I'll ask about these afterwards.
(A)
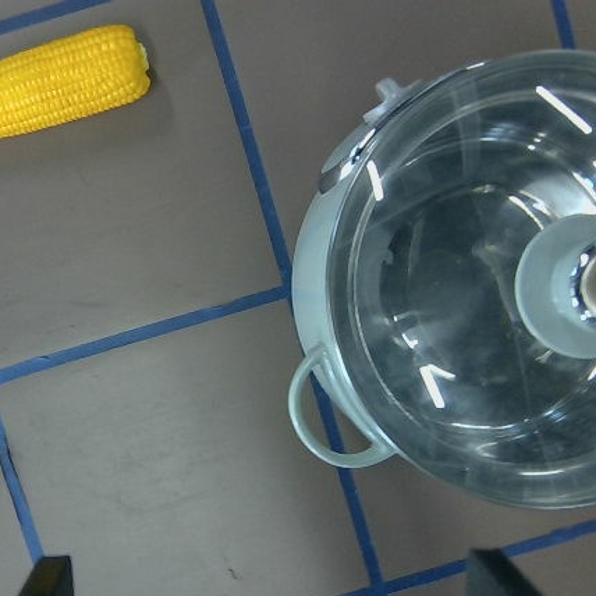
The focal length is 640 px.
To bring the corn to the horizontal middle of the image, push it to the right.
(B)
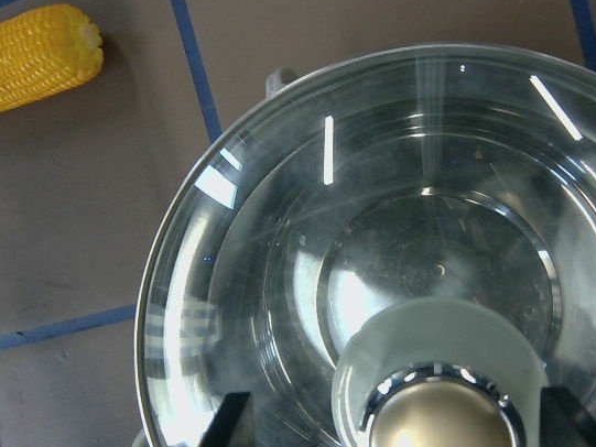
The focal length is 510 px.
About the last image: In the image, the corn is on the left.
